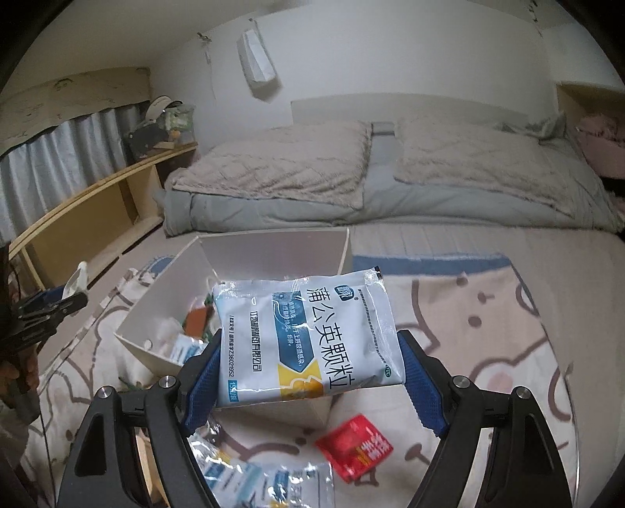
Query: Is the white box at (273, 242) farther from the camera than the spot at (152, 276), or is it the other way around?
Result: the spot at (152, 276)
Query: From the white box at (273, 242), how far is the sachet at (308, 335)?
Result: ~32 cm
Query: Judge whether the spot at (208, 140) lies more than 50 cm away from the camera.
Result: yes
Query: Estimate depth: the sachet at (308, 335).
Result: ~11 cm
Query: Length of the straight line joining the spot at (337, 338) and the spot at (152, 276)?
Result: ~62 cm
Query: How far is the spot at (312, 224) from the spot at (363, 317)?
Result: ~62 cm
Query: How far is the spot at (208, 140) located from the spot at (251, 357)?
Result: ~133 cm
